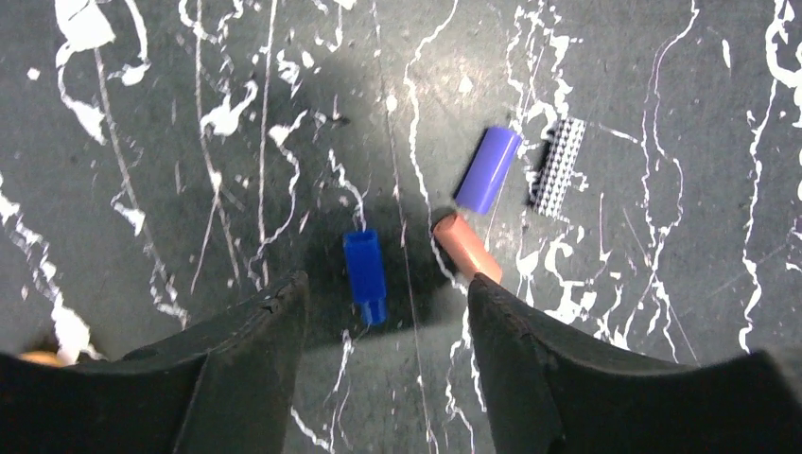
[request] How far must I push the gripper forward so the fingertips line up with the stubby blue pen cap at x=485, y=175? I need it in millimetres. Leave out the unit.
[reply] 24
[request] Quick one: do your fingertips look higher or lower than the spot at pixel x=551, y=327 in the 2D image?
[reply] higher
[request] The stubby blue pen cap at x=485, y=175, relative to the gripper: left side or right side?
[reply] right
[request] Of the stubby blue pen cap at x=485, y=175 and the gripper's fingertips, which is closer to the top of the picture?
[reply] the stubby blue pen cap at x=485, y=175
